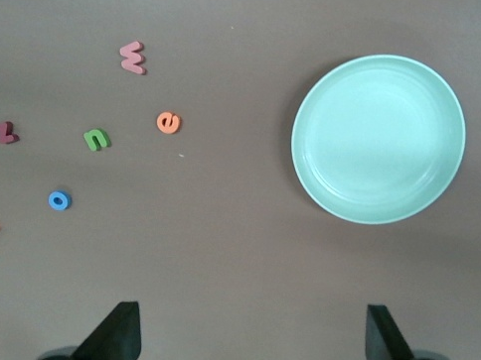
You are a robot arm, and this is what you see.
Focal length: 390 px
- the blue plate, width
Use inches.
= 7.7
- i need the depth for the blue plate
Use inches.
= 17.8
